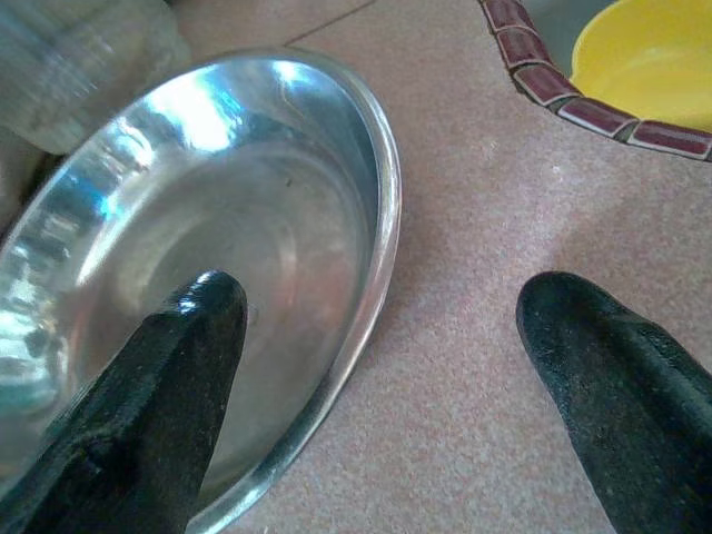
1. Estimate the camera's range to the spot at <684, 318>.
9.8 cm from the camera.
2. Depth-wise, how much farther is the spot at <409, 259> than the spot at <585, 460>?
The spot at <409, 259> sits 5.3 cm further back.
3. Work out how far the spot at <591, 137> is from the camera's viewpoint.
12.4 cm, roughly.
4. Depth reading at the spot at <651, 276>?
The depth is 10.4 cm.
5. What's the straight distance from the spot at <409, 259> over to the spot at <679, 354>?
Just about 7.6 cm.
